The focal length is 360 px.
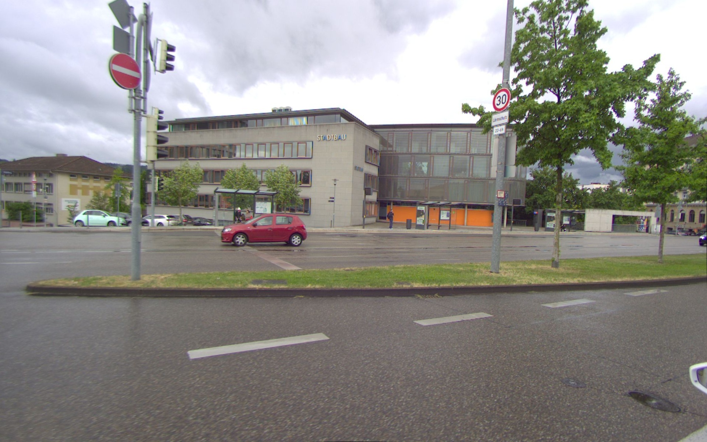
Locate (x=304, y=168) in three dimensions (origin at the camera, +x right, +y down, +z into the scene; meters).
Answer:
(-6.17, -6.29, 43.07)

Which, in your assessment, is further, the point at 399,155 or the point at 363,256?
the point at 399,155

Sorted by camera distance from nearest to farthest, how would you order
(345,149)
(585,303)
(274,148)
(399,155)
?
1. (585,303)
2. (345,149)
3. (274,148)
4. (399,155)

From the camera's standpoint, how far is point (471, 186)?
5102cm

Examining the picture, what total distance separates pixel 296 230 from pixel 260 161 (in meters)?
30.3

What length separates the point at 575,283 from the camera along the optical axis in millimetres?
8636

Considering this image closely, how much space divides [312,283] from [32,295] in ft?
15.5

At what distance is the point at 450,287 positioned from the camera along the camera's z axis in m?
7.79

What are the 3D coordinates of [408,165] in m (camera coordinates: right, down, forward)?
(7.63, -8.08, 52.71)

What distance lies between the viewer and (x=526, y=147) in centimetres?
1220

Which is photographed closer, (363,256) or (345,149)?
(363,256)

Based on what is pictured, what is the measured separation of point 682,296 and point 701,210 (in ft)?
314

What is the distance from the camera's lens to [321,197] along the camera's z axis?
4226 centimetres

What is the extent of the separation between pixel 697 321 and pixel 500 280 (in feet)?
11.1

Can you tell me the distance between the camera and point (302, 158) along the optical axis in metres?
43.2

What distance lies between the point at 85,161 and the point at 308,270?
7829 centimetres

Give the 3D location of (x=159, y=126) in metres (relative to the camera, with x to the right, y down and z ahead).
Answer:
(-3.88, -1.84, 7.15)

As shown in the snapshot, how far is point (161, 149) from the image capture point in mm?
7172

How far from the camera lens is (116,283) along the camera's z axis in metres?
6.59

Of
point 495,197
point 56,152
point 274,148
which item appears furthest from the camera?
point 56,152

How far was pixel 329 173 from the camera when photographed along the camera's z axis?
41.8m

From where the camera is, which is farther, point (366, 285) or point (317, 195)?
point (317, 195)

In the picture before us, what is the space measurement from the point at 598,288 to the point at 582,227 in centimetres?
5062
